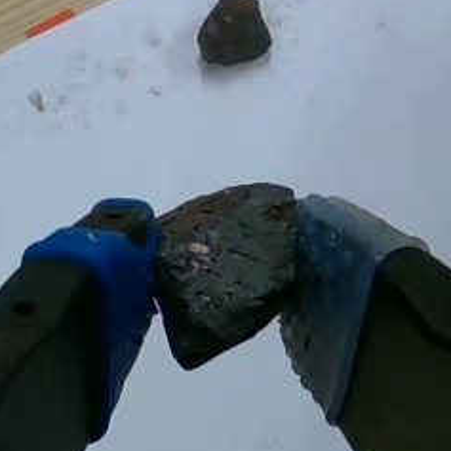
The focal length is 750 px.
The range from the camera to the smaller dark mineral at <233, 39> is 25.8 cm.
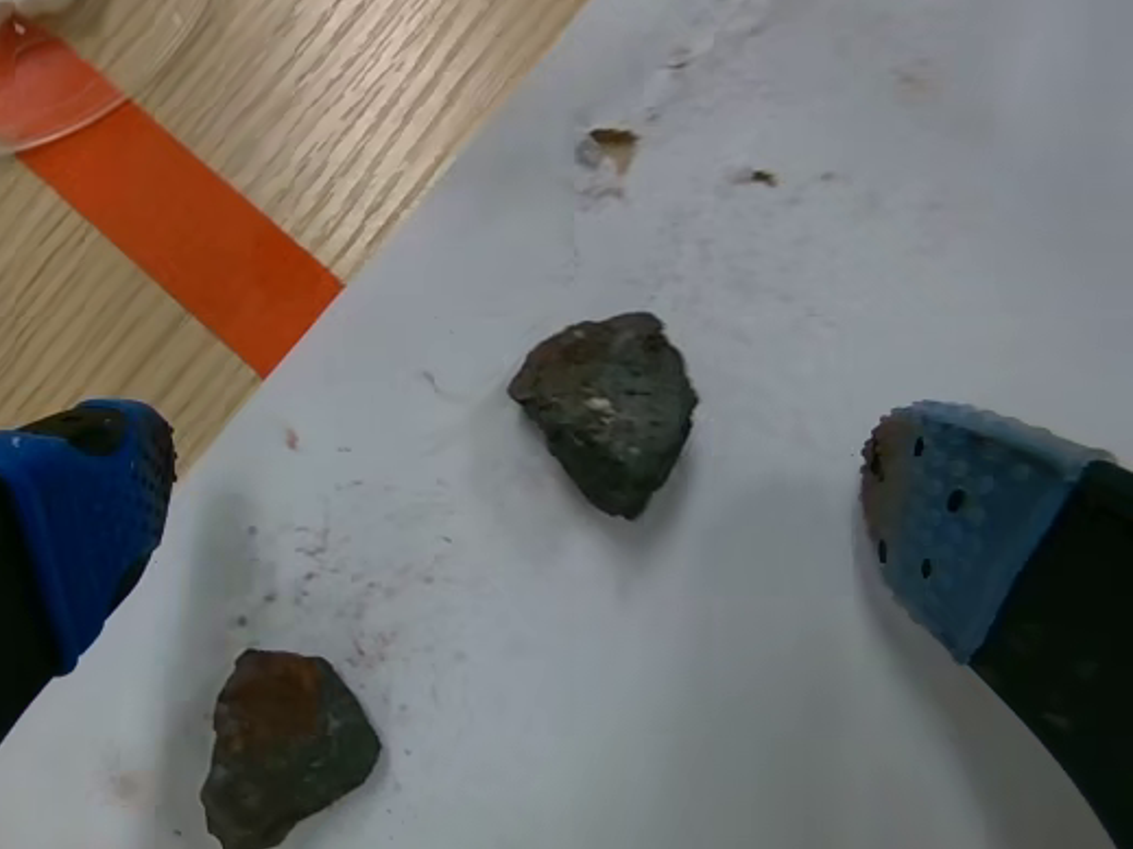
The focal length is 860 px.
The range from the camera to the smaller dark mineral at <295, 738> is 11.7 cm.
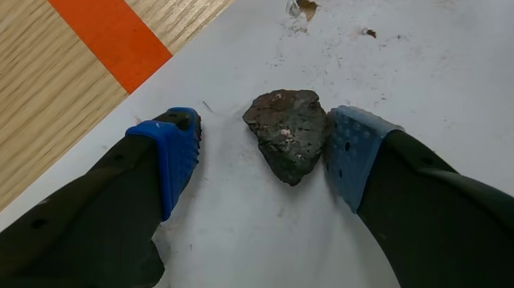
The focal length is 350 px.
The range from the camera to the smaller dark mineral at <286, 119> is 10.2 cm.
